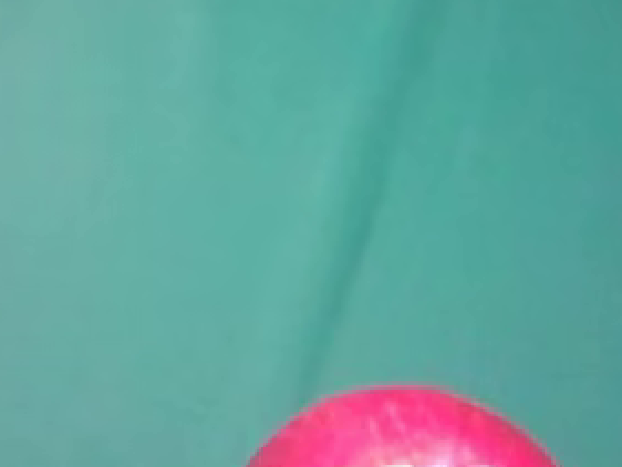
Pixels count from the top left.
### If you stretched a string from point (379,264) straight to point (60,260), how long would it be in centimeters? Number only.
8.0

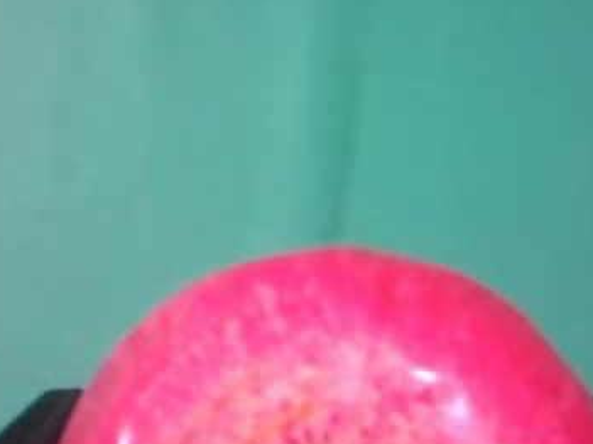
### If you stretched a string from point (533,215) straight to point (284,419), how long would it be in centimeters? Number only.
12.0

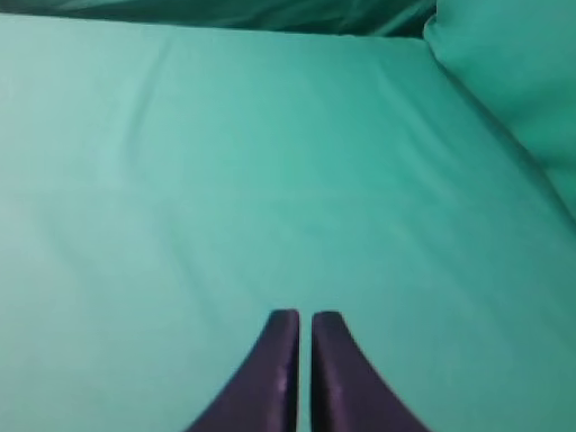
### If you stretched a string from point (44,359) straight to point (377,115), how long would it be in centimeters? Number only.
34.6

